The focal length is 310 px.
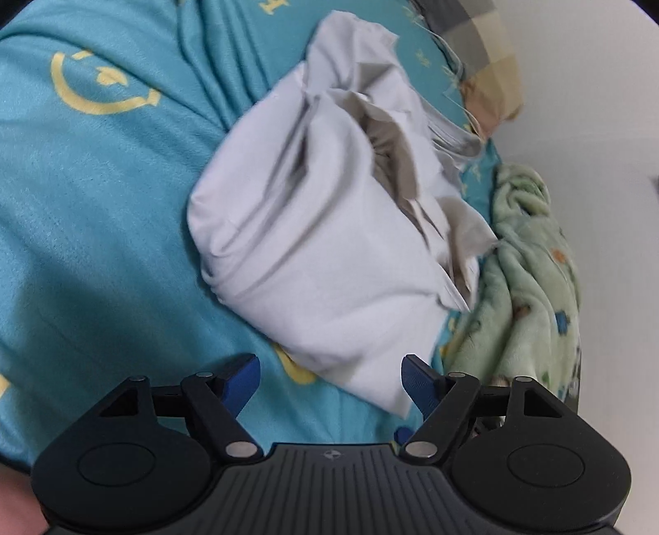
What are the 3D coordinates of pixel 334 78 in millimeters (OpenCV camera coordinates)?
(2, -183, 224)

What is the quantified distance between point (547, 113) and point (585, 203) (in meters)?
0.448

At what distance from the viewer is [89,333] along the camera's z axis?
10.3cm

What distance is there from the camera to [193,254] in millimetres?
147

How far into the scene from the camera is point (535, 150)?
3.743 feet

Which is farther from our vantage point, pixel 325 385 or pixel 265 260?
pixel 325 385

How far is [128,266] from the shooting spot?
4.70 inches

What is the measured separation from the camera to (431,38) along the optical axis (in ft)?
1.964

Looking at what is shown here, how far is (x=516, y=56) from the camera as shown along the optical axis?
78.5 centimetres

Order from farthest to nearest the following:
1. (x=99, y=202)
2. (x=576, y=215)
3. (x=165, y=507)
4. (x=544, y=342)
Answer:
(x=576, y=215) > (x=544, y=342) > (x=99, y=202) > (x=165, y=507)

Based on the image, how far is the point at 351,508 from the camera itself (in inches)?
1.72

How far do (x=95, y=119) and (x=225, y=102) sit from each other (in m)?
0.080

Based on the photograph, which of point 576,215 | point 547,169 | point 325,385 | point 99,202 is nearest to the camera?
point 99,202

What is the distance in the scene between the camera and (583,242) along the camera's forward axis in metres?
0.814

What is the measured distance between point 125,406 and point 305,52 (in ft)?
1.023

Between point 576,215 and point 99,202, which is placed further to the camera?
point 576,215

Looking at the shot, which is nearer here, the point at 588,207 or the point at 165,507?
the point at 165,507

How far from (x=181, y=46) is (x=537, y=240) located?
0.714 metres

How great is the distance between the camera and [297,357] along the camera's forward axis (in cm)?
18.6

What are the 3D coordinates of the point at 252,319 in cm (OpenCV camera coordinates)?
(-4.2, 1.7, 15.8)

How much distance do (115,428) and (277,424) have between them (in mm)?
136

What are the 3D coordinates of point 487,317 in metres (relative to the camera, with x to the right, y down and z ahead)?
(0.253, 0.050, 0.455)

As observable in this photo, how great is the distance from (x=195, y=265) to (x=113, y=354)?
62 millimetres
